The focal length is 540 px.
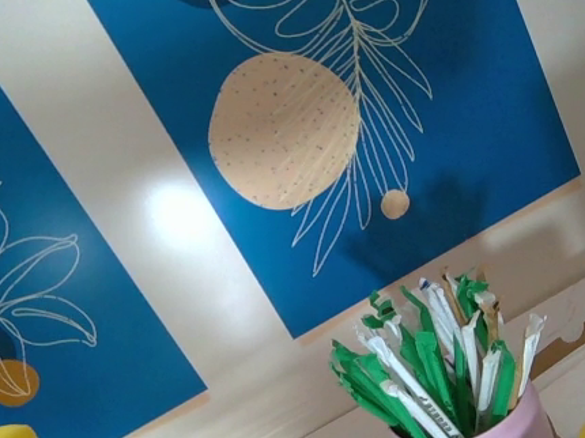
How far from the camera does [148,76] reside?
0.582m

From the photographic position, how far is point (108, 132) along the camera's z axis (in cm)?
58.7

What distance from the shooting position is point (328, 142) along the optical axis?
24.46 inches

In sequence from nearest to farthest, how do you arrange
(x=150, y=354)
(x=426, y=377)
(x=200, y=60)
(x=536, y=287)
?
(x=426, y=377)
(x=200, y=60)
(x=150, y=354)
(x=536, y=287)

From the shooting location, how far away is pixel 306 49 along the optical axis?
599 mm

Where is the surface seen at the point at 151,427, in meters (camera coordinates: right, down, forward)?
(-0.177, 0.263, 0.659)

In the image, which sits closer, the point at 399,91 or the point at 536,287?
the point at 399,91

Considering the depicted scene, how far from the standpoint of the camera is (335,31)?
599mm

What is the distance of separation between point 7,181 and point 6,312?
5.93 inches

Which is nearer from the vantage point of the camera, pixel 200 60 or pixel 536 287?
pixel 200 60

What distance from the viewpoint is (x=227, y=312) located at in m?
0.644

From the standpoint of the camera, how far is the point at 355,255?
652 mm

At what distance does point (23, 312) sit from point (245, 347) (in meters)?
0.261

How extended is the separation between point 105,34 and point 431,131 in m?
0.375

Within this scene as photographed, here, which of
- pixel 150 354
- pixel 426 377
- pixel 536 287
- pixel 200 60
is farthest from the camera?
pixel 536 287

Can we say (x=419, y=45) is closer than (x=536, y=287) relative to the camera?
Yes

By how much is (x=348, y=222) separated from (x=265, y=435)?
29.9cm

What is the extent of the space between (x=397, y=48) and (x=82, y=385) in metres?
0.543

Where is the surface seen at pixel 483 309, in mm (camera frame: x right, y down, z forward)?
(129, 61, 356)

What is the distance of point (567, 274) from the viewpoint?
69.4 centimetres

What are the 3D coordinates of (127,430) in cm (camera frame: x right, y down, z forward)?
(-20.7, 26.5, 65.5)

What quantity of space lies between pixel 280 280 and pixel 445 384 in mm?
313

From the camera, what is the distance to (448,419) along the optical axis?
352mm
